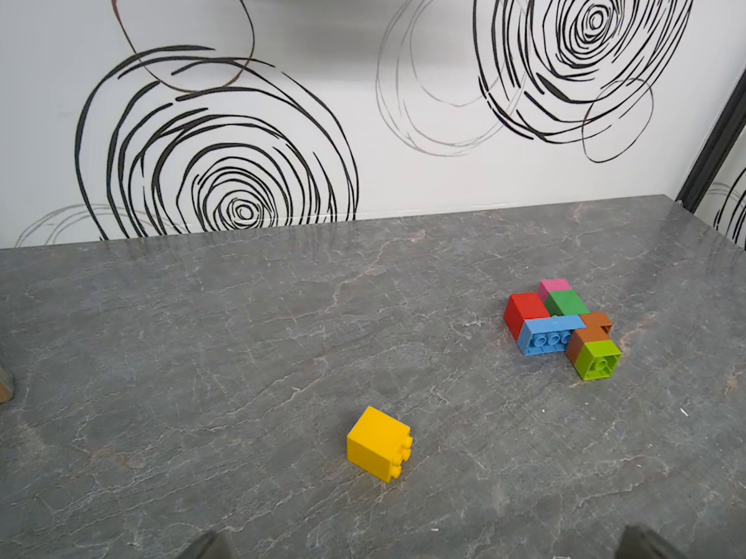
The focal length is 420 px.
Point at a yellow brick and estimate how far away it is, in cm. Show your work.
Pixel: (380, 436)
Opposite edges: (352, 428), (406, 459)
Size in the image = √((406 − 352)² + (459 − 428)²) = 62 px
Physical size ≈ 4.7 cm
Depth = focal length × physical size ÷ size in the image = 420 × 4.7 ÷ 62 = 31.8 cm
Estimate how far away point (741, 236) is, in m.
0.72
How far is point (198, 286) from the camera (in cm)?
46.0
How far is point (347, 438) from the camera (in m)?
0.32
